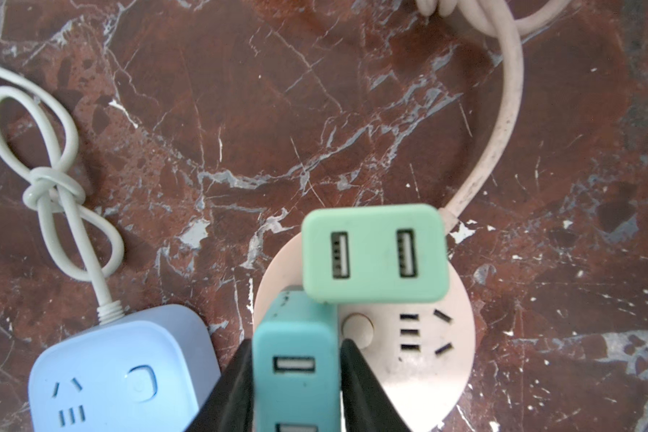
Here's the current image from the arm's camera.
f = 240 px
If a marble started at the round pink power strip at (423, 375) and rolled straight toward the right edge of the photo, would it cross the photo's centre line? no
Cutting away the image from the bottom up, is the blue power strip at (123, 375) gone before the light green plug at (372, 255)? yes
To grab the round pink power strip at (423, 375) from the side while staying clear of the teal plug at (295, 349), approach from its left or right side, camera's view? right
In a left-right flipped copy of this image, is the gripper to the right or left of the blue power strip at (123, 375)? left
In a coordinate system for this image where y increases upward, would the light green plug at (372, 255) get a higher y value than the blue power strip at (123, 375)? yes
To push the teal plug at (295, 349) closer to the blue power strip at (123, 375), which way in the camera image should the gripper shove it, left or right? left
